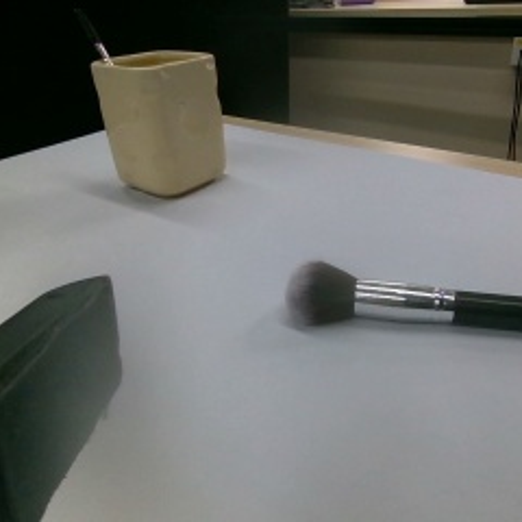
Width of the beige cup please. Give it in cm. Use a full sentence. The span of the beige cup from edge to edge is 9.7 centimeters.
how far away is the beige cup from the camera in this shot
Give it in cm. Use a full sentence. The distance between the lens and the beige cup is 35.9 centimeters.
I want to know how far the makeup brush near (329,296) is from the camera. Give it in cm. Use a full sentence. From where the picture was taken, the makeup brush near (329,296) is about 24.2 centimeters away.
